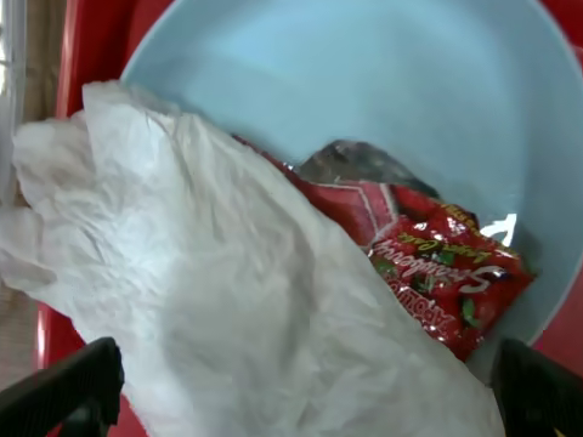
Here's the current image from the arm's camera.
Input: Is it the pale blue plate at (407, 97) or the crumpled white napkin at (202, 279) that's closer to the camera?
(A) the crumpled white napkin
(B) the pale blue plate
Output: (A)
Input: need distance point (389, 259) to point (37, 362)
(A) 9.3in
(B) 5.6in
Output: (B)
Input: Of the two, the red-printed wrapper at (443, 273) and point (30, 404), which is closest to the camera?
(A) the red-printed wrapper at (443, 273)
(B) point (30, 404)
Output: (B)
